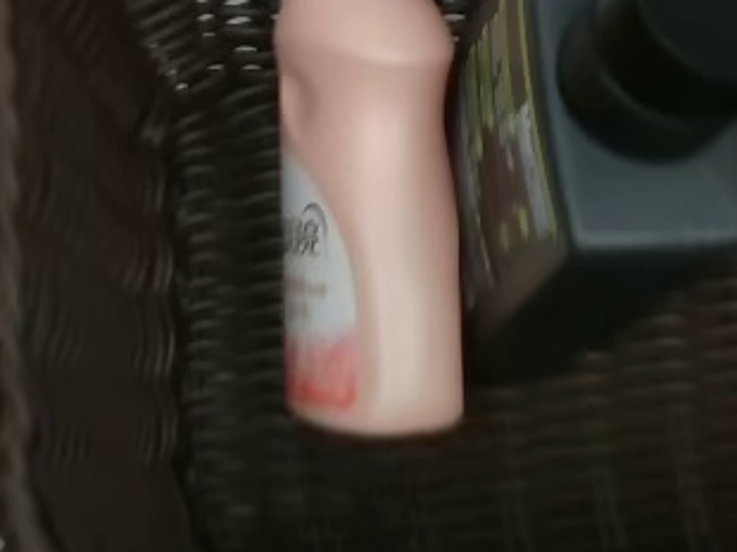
<question>depth check: the point at (476, 113) beyond the black pump bottle at (616, 98)?</question>
<answer>Yes</answer>
<question>depth check: the point at (227, 507) beyond the point at (540, 82)?</question>
<answer>Yes</answer>
<question>depth check: the point at (652, 372) beyond the pink bottle at (364, 167)?</question>
<answer>Yes</answer>
<question>Are the camera and the point at (146, 498) separated by more than 0.6m?</question>
<answer>No</answer>
<question>Not the pixel distance, the real one: how far is the point at (357, 182) from the pink bottle at (364, 167)? I need it in m. Number only.</question>
<answer>0.003</answer>
<question>Depth of the point at (379, 322) from the viewer? I need it in m. Number only.</question>
<answer>0.281</answer>
<question>What depth does the camera see the point at (357, 182) at? I need it in m. Number only.</question>
<answer>0.281</answer>
